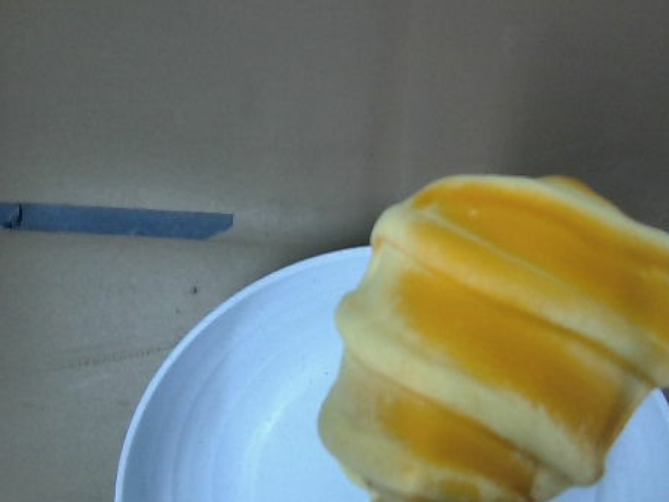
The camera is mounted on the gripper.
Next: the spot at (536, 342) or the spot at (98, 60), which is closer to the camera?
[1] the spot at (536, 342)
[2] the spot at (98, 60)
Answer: 1
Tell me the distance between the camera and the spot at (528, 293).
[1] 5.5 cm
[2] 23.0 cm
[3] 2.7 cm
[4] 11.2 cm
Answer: 4
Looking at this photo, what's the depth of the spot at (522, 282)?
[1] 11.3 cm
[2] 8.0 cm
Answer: 1
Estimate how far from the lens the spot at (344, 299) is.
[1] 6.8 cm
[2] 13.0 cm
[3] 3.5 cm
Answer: 2
